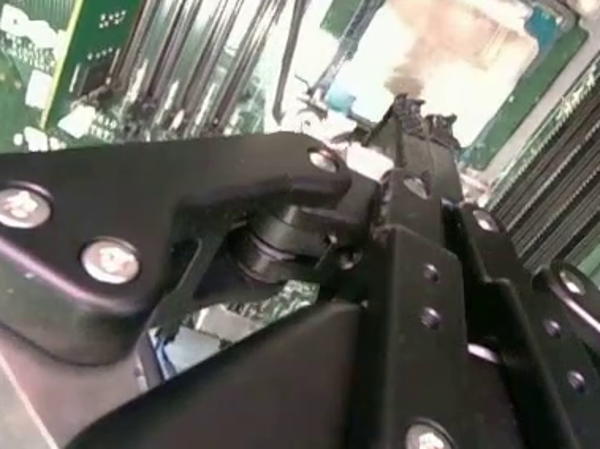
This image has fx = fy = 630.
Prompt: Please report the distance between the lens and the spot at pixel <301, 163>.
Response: Approx. 10.9 cm.

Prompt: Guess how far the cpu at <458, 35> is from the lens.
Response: Approx. 15.8 cm.

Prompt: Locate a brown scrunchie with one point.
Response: Not in view.

